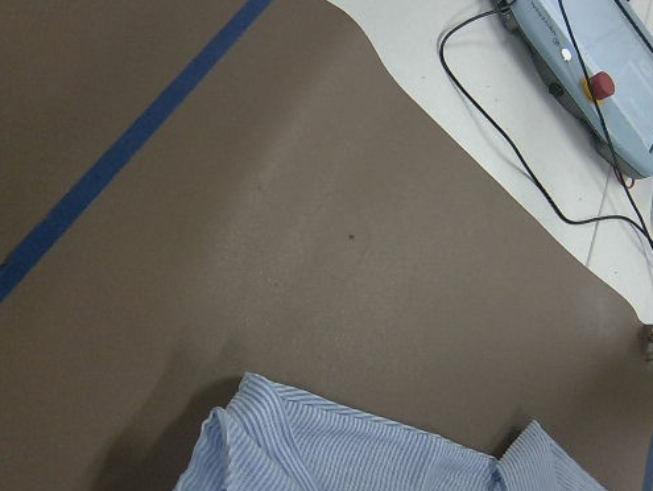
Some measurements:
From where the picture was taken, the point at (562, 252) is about 441 mm away.
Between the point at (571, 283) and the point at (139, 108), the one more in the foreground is the point at (139, 108).
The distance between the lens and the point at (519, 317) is 398 mm.
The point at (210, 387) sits 274 mm from the camera.
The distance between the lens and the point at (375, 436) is 313 mm.
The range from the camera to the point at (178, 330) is 273 mm.
